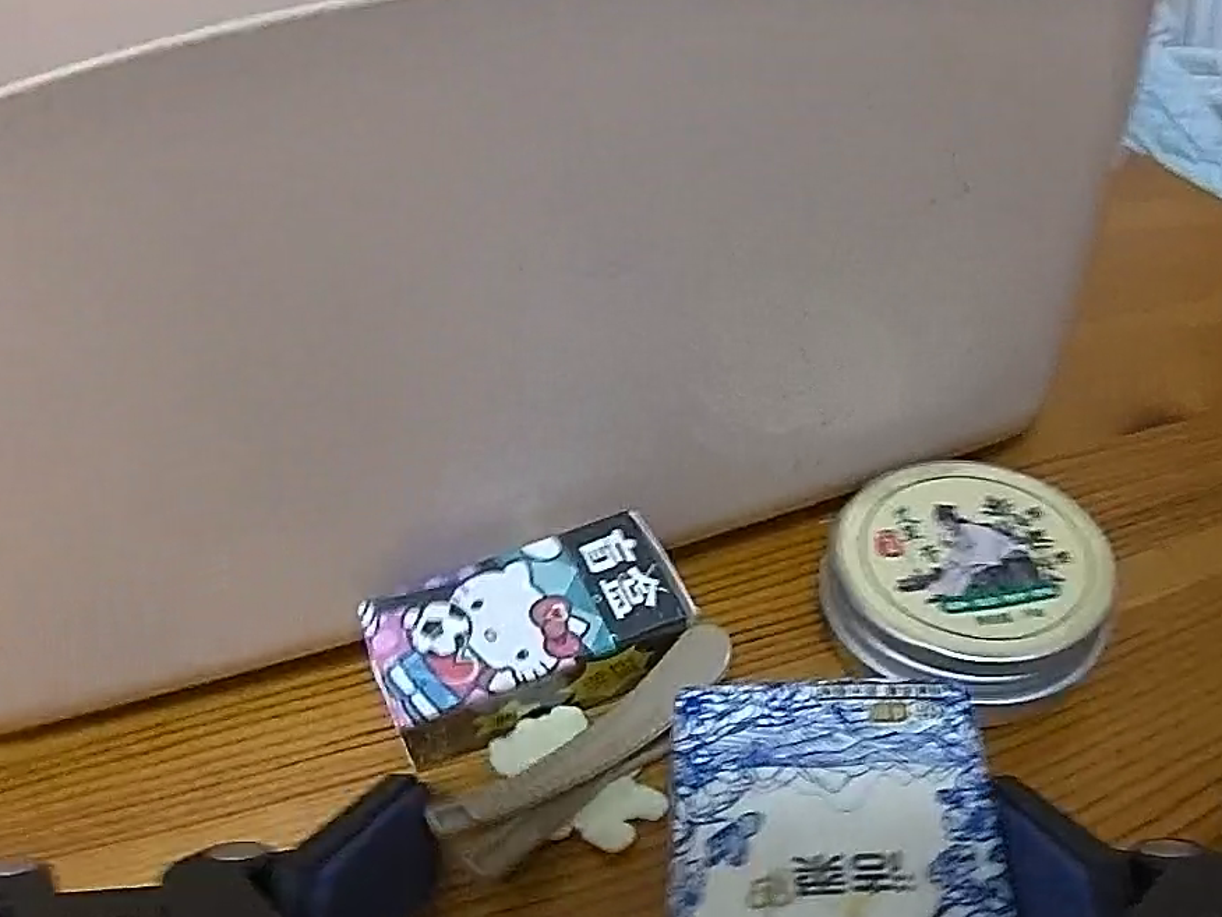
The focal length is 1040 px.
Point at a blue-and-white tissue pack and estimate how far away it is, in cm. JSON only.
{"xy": [843, 914], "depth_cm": 12.3}
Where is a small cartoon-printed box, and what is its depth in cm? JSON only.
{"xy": [564, 619], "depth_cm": 16.4}
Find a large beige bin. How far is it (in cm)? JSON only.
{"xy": [191, 291], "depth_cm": 12.1}
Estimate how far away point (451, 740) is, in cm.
15.5
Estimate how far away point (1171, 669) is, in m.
0.188
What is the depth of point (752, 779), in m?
0.140
